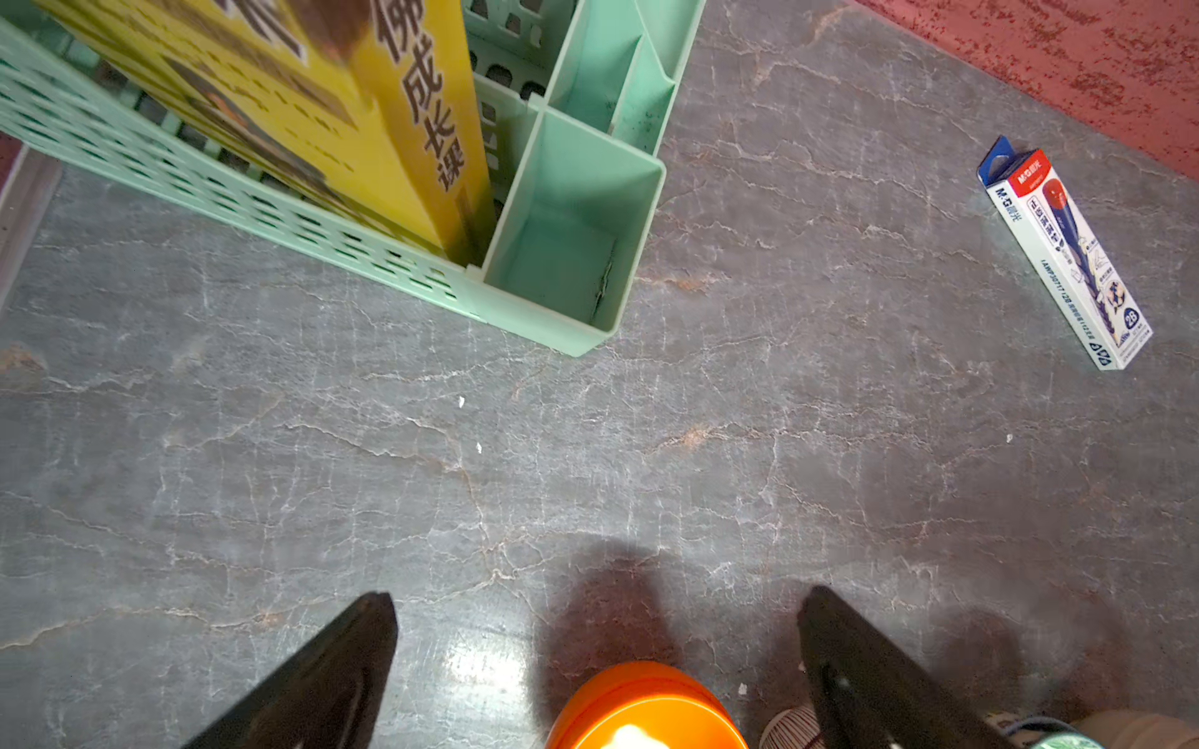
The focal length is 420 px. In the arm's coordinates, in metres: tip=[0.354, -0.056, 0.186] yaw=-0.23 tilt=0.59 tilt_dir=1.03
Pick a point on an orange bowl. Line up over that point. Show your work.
Orange bowl: at (634, 695)
Where the gripper would land: (539, 482)
Gap right in the picture ≈ 0.042 m
Gap up in the picture ≈ -0.088 m
Picture right, in the arm's axes = (cos(yaw), sin(yaw)) = (cos(-0.23), sin(-0.23)) = (0.974, -0.228)
Picture up, in the arm's axes = (-sin(yaw), cos(yaw)) = (0.228, 0.974)
Move = gap right × picture right + gap up × picture up = 0.042 × (0.974, -0.228) + (-0.088) × (0.228, 0.974) = (0.021, -0.095) m
New position = tip + move = (0.354, -0.056) + (0.021, -0.095) = (0.375, -0.151) m
Distance to move = √(0.021² + (-0.095)²) = 0.097 m
Already lined up (within 0.02 m)? 0.097 ≥ 0.02, so no
